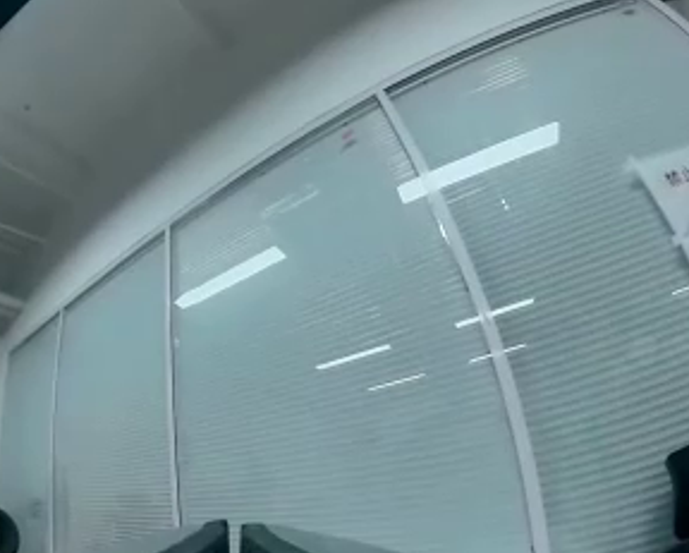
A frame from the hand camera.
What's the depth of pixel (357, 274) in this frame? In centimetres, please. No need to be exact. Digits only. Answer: 115
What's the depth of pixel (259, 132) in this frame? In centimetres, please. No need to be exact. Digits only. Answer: 164
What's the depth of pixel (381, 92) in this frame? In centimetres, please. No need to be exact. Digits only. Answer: 141
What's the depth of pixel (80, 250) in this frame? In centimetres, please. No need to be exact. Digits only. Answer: 210
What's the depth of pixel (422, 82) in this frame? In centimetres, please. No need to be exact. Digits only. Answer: 137
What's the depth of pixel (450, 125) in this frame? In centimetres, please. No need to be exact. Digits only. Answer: 124
